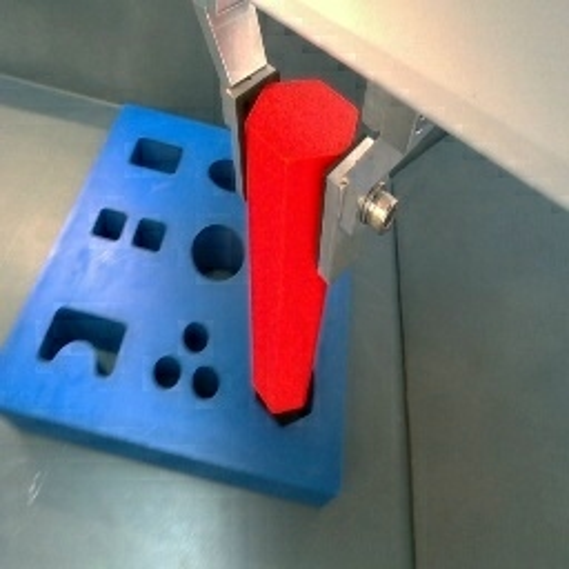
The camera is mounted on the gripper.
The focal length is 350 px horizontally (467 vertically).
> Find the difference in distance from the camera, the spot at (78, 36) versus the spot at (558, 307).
approximately 13.3 cm
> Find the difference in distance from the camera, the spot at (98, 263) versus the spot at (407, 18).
approximately 19.2 cm
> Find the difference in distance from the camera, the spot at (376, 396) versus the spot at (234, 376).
approximately 6.0 cm
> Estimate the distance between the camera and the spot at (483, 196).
approximately 31.3 cm
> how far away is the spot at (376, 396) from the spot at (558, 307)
approximately 13.9 cm
